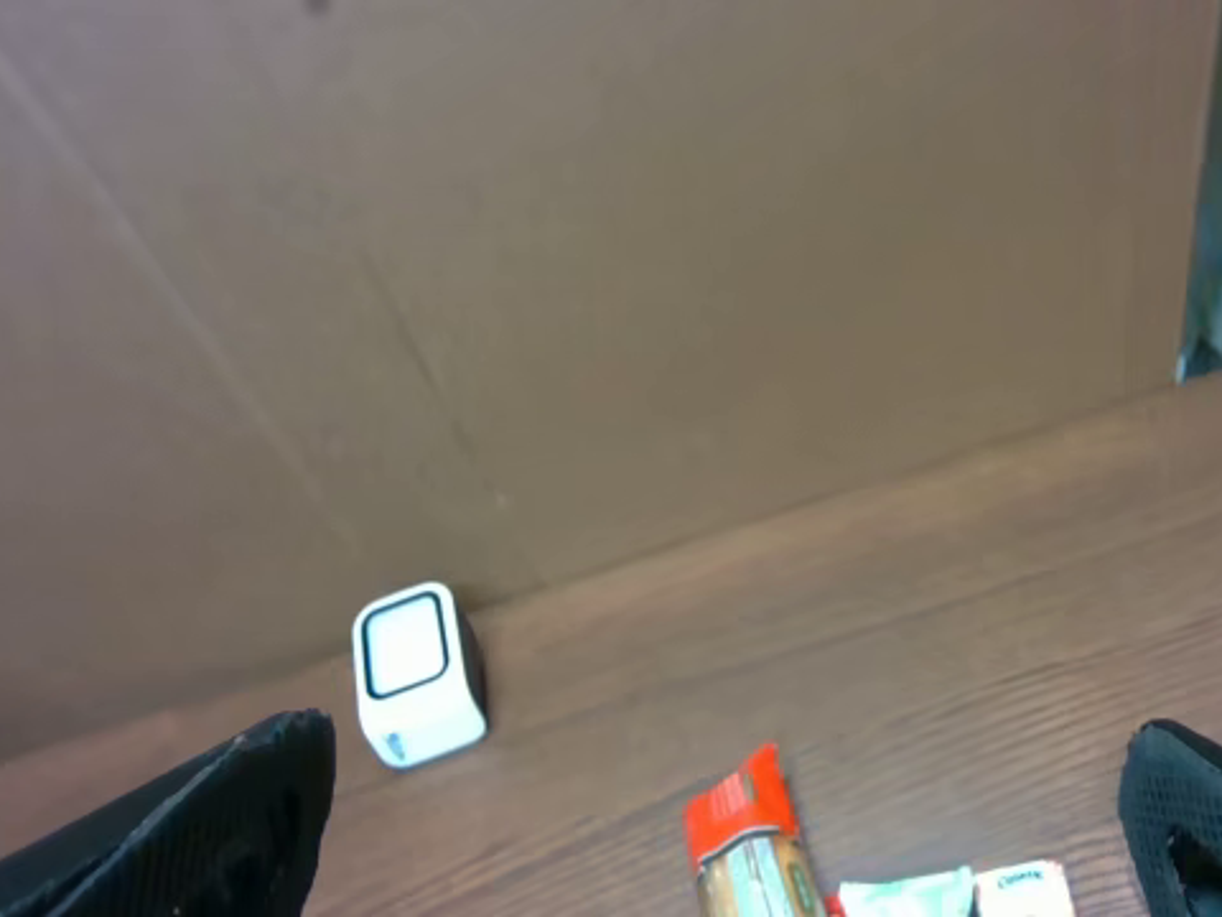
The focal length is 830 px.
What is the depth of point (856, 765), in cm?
59.3
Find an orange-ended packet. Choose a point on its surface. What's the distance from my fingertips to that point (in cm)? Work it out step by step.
Where the fingertips would meet: pixel (729, 759), depth: about 9.5 cm
Orange-ended packet: pixel (747, 854), depth: about 50.5 cm
Forward = object depth - fingertip depth = 50.5 - 9.5 = 41.0 cm
Right of the fingertips: about 1.0 cm
Down from the fingertips: about 21.0 cm
Distance = sqrt(forward^2 + right^2 + down^2) = sqrt(41.0^2 + 1.0^2 + 21.0^2) = 46.1 cm
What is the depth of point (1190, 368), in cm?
80.8
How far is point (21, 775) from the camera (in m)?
0.798
